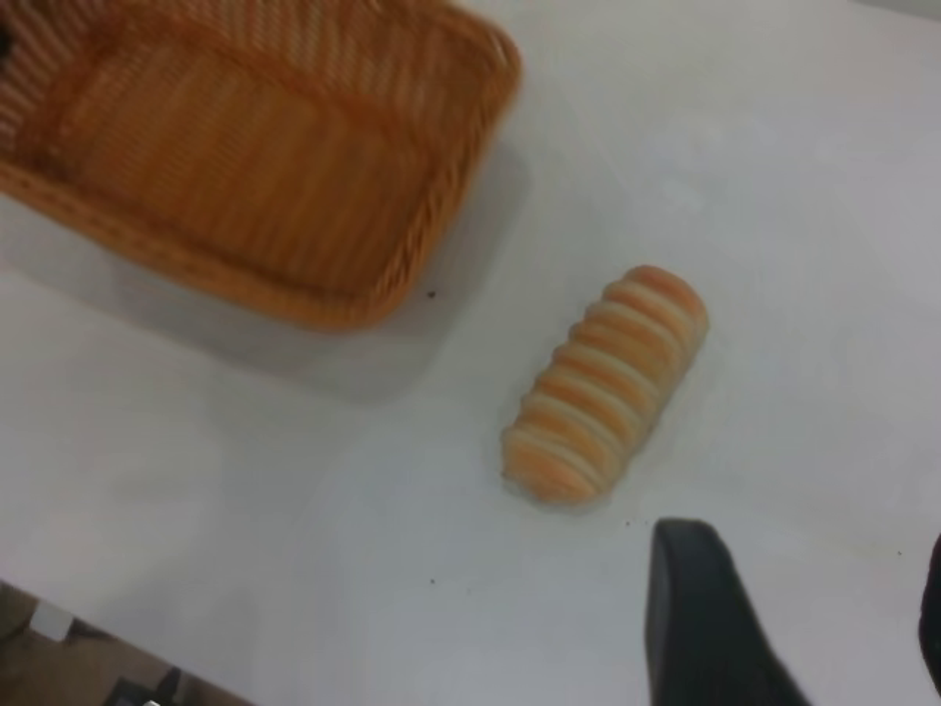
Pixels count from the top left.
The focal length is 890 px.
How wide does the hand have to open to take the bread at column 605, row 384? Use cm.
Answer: 6.3 centimeters
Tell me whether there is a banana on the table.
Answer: No, there is no banana on the table.
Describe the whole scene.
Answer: A ridged, golden-brown bread roll lies on a white tabletop. A brown woven basket sits at the upper left, and dark gripper fingers reach in from the lower right. A bit of the brownish floor shows at the lower left corner.
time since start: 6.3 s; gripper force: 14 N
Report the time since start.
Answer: 6.3 s
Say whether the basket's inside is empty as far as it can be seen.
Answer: Yes, it looks empty.
